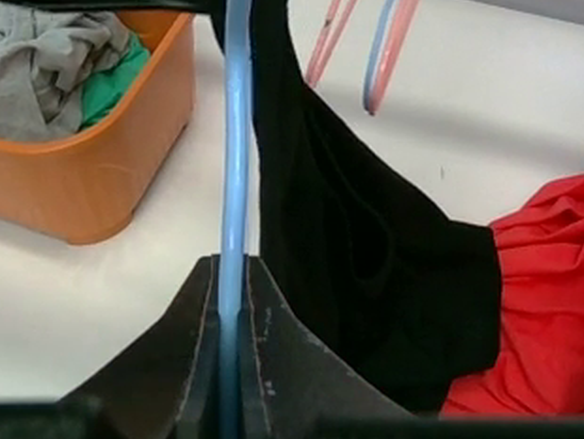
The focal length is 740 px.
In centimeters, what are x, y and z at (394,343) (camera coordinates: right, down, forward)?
(7.8, 9.5, 58.2)

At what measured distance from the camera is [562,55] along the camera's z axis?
0.862m

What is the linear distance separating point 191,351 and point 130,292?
1.943 feet

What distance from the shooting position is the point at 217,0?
252 mm

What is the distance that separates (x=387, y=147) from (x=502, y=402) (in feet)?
0.958

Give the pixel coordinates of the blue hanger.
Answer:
[234, 59]

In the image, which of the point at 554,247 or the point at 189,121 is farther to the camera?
the point at 189,121

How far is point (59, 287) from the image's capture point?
67.0 centimetres

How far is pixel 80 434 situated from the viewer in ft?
0.110

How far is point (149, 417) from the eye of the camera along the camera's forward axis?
2.76 inches

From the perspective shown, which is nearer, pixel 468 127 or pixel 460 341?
pixel 460 341

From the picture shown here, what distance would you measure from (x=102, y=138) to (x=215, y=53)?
319 mm

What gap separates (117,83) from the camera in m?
0.736

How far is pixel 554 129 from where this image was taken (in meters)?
0.796

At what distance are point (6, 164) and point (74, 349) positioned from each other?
172mm

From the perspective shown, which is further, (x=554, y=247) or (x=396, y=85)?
(x=396, y=85)

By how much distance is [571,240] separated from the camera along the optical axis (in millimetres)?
663

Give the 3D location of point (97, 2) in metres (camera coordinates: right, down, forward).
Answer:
(-0.070, -0.077, 0.254)
